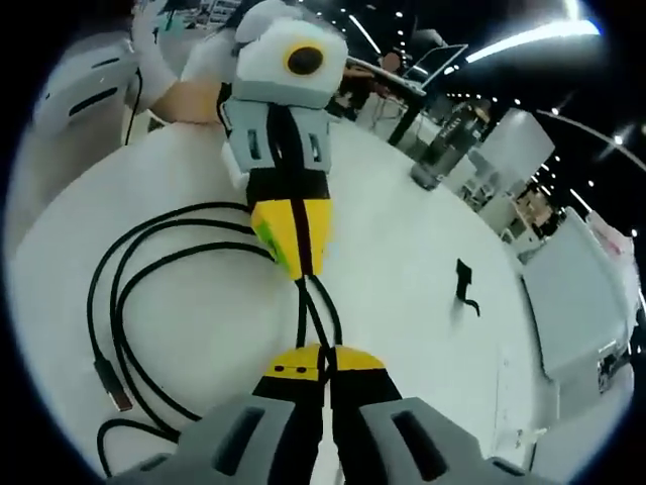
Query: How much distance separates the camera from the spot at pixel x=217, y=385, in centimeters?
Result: I'd say 9.1 centimeters.
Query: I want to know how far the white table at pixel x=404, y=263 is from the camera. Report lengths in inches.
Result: Approximately 9.3 inches.
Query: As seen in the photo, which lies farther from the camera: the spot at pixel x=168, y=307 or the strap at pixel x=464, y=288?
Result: It's the strap at pixel x=464, y=288.
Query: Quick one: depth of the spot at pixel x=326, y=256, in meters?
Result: About 0.191 meters from the camera.
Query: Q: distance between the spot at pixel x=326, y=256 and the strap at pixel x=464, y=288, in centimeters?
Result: Just about 21.5 centimeters.
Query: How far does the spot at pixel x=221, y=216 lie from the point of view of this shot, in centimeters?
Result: Looks like 16.6 centimeters.
